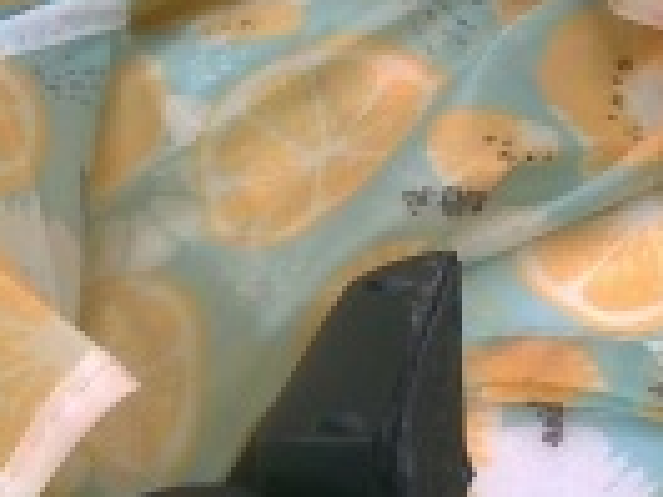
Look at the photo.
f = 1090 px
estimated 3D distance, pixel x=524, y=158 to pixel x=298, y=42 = 5.7 cm
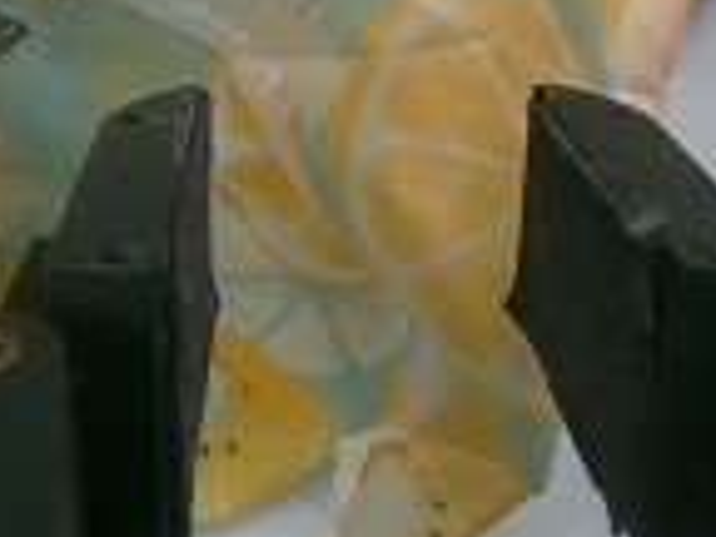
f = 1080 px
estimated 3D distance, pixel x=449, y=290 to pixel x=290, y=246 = 3.2 cm
